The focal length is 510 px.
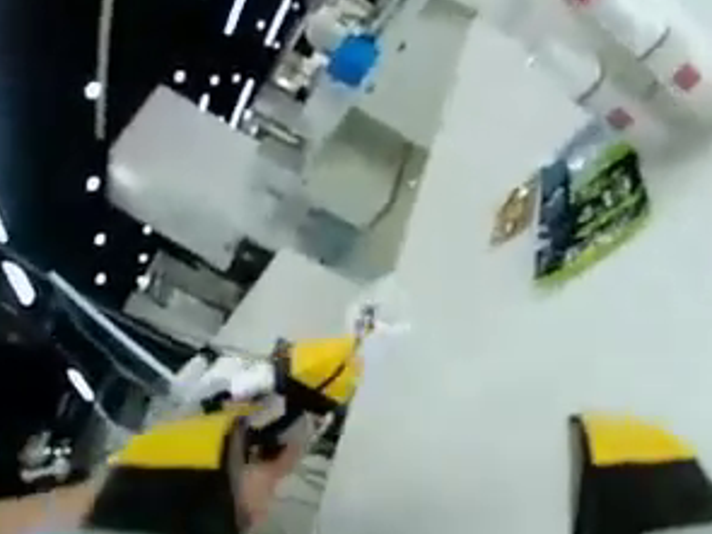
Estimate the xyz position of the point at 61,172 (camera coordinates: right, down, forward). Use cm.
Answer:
(-262.4, -73.1, 388.1)

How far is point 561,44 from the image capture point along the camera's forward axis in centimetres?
26.6

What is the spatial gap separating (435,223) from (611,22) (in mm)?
447

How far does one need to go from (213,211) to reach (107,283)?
229.3 cm

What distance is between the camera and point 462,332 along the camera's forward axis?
18.21 inches

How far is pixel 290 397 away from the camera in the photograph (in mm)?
339

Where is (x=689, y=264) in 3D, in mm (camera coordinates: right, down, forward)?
(185, 4, 239)

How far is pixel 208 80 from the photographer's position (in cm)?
505.1

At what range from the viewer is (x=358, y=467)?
1.714 ft

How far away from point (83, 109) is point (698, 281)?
4.43 m

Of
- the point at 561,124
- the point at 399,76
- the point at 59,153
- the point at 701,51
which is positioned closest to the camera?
the point at 701,51

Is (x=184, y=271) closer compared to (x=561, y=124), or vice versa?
(x=561, y=124)

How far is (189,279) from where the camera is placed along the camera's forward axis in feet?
17.54

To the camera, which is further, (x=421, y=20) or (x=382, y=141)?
(x=382, y=141)

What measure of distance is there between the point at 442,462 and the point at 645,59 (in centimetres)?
32.7

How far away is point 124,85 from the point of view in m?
4.09

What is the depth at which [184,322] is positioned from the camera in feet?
17.52

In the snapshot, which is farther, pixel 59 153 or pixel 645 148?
pixel 59 153

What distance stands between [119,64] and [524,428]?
176.22 inches

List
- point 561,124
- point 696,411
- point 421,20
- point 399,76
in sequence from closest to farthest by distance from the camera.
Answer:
point 696,411 → point 561,124 → point 421,20 → point 399,76

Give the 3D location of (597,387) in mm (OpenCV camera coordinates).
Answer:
(140, 76, 270)

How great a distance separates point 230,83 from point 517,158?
5.17m

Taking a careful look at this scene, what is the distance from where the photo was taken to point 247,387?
34.6cm
